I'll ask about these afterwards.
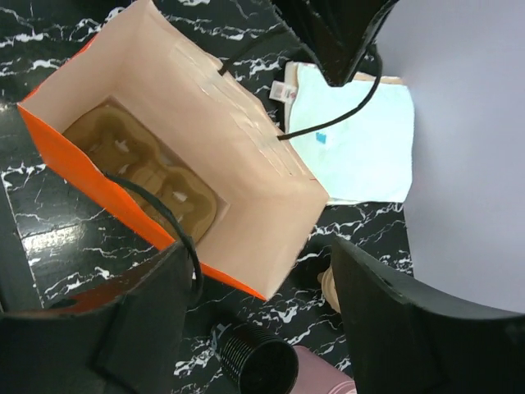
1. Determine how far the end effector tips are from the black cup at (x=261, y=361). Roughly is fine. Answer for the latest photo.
15 in
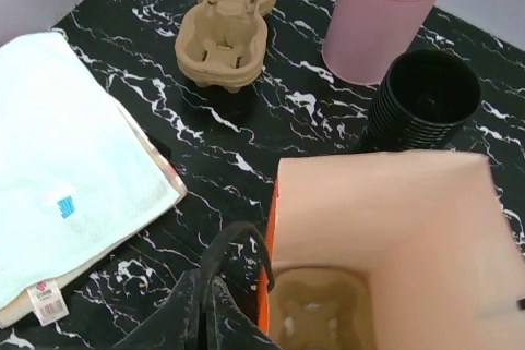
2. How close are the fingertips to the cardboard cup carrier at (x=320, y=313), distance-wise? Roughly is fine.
11 in
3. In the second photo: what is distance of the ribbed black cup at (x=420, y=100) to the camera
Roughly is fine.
18 in
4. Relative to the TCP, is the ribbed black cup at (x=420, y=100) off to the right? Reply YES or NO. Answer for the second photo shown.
YES
